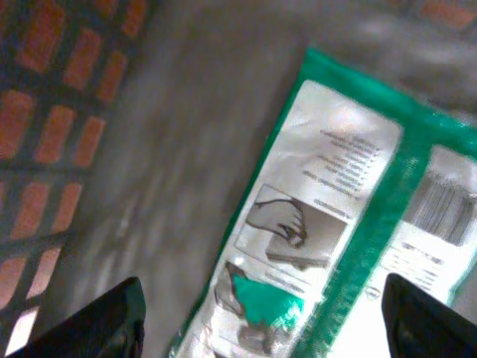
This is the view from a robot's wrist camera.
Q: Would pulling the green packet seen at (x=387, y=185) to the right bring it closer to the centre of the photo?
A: no
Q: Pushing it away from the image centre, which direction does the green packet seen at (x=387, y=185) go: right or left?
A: right
